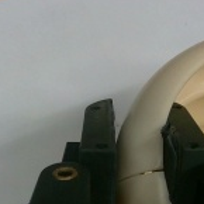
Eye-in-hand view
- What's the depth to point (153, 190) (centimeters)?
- Around 7.8 cm.
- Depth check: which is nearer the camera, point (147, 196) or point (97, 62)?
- Point (147, 196) is closest.
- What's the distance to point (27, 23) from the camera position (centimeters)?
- The camera is 24.1 cm from point (27, 23).
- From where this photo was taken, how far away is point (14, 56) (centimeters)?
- About 22.5 cm from the camera.
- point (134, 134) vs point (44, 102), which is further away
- Probably point (44, 102).
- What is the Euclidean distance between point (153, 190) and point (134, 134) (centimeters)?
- About 1.9 cm, straight-line.
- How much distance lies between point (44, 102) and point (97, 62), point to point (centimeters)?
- roughly 4.9 cm
